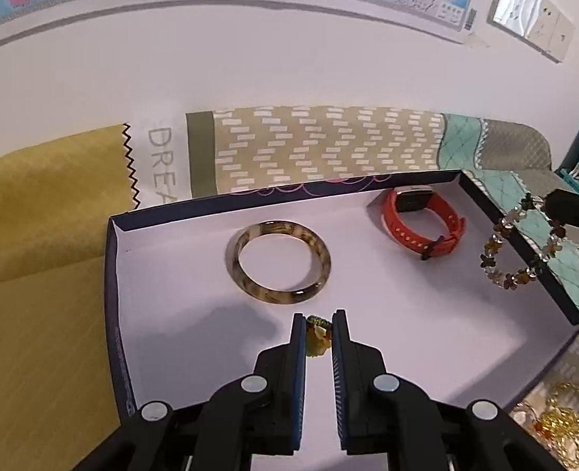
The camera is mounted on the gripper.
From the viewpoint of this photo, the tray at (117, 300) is 5.8 inches away.
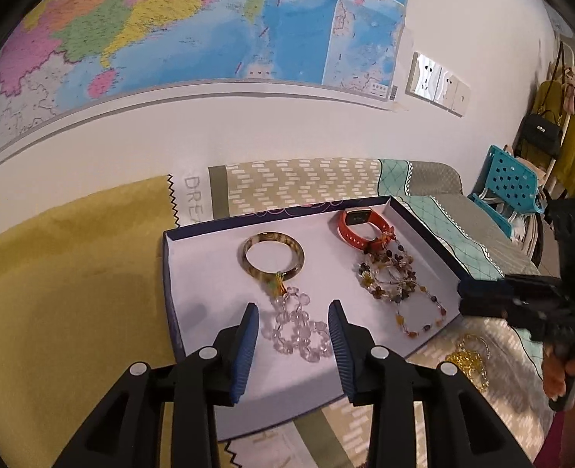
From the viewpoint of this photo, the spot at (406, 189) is 17.7 inches away.
